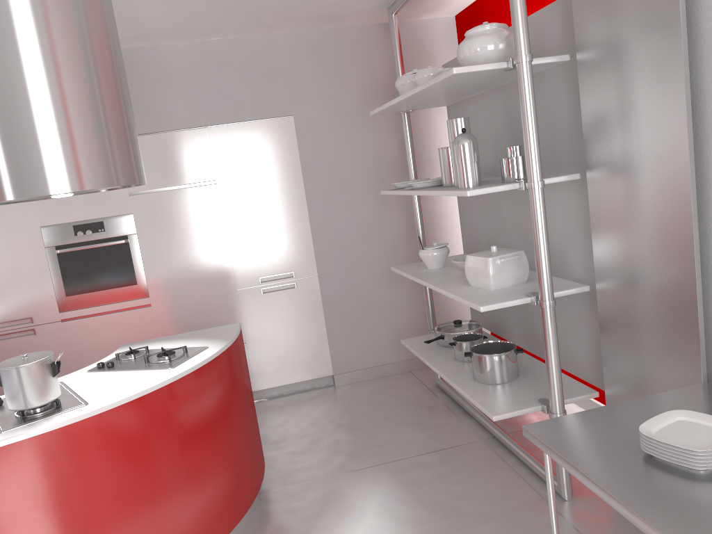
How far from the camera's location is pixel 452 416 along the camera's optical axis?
3841 mm

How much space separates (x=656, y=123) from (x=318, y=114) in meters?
2.69

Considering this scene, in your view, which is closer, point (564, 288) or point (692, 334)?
point (692, 334)

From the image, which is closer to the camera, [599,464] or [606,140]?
[599,464]

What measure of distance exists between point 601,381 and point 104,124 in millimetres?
2430

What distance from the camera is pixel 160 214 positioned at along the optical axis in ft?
14.0

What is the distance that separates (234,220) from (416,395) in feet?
5.83

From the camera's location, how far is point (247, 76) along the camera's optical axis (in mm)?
4293

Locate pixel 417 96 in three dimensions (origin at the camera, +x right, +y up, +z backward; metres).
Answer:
(0.32, 0.89, -3.21)

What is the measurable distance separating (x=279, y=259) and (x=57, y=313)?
5.09ft

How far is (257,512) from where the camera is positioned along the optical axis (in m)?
3.04

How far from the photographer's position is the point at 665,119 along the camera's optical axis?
6.96ft

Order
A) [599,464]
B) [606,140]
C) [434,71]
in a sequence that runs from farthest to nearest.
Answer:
[434,71] > [606,140] > [599,464]

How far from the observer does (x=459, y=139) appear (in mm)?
2814

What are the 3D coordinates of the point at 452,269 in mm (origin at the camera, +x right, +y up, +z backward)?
(578, -15, -3699)

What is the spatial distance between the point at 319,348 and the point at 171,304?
1.12 m

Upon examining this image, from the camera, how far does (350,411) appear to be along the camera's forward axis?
4168 mm

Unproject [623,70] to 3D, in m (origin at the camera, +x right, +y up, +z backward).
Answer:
(0.99, 0.73, -2.29)

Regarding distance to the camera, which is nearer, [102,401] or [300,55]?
[102,401]

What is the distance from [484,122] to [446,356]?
1.42m

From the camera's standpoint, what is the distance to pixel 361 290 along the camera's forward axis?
4652mm

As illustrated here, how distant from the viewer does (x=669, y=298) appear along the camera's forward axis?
2260mm

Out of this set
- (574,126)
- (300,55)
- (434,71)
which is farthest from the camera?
(300,55)
